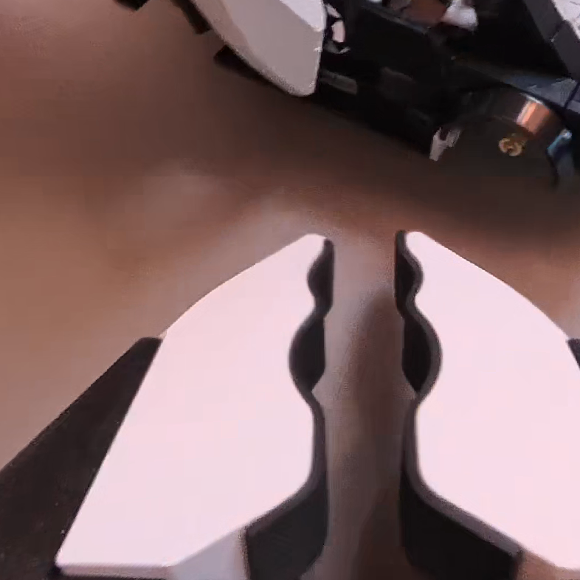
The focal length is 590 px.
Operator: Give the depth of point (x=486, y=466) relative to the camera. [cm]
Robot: 7.2 centimeters
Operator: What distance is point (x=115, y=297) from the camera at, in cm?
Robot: 19.1 centimeters
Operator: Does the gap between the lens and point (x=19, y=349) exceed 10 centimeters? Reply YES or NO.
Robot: YES
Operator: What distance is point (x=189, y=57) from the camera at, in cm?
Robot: 19.8 centimeters
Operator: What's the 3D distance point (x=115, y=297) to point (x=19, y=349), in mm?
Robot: 36 millimeters
